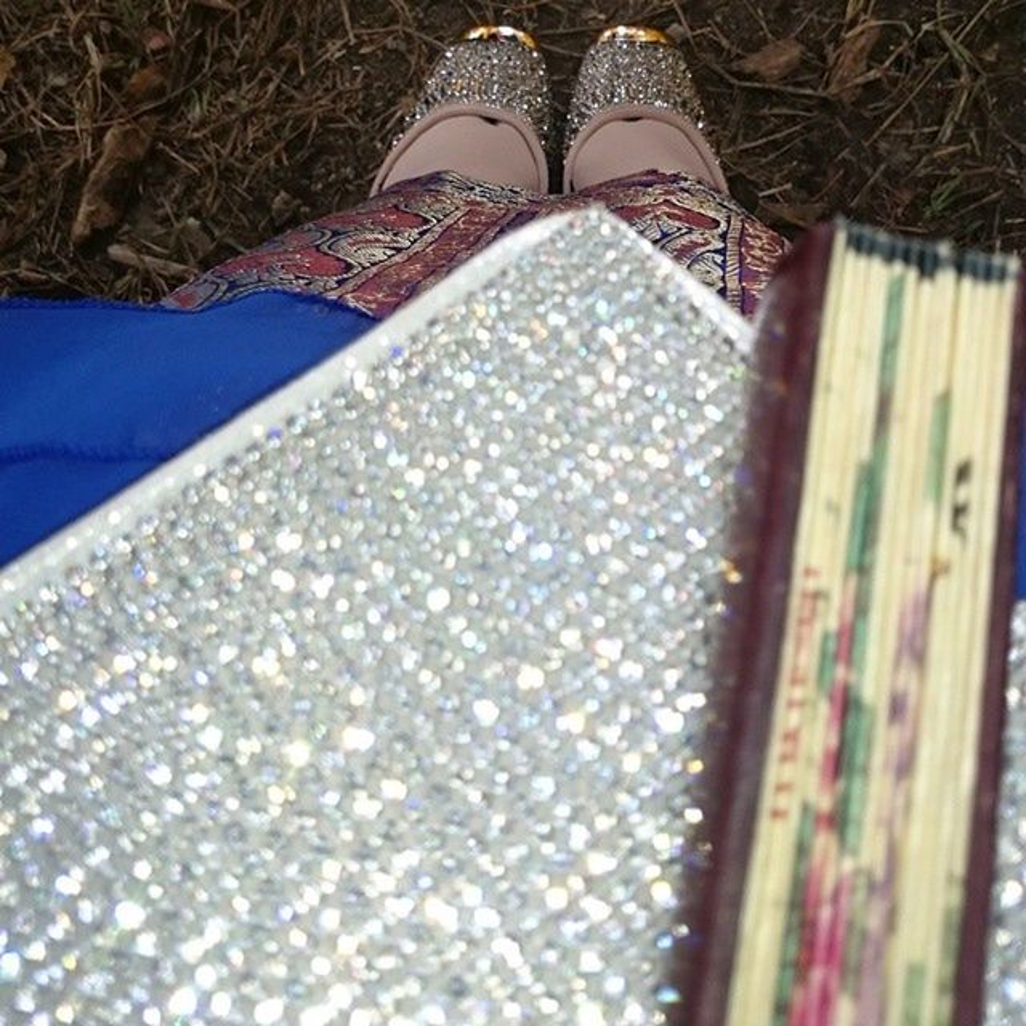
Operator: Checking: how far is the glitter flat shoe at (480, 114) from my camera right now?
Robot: About 993 mm
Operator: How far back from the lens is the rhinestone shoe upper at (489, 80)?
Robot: About 998 mm
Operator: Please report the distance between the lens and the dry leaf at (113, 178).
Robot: About 1021 mm
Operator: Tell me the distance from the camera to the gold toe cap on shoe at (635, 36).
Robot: About 1003 mm
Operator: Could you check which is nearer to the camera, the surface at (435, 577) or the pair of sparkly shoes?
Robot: The surface at (435, 577)
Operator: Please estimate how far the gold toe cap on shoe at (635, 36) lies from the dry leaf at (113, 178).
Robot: About 323 mm
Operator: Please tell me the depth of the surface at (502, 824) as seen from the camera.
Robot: About 590 mm
